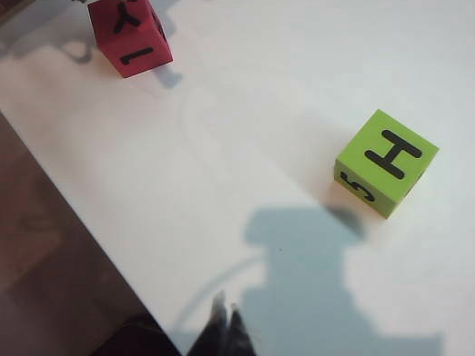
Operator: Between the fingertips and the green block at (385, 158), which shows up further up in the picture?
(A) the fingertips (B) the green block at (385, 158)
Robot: (B) the green block at (385, 158)
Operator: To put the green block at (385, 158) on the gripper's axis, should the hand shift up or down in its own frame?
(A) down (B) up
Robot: (A) down
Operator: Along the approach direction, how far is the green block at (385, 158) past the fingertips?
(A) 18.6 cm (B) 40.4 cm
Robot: (A) 18.6 cm
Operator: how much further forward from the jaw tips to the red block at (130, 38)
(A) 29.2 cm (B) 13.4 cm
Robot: (A) 29.2 cm
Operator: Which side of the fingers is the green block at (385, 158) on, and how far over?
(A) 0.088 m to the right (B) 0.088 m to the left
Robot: (A) 0.088 m to the right
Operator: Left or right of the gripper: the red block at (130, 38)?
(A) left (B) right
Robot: (A) left
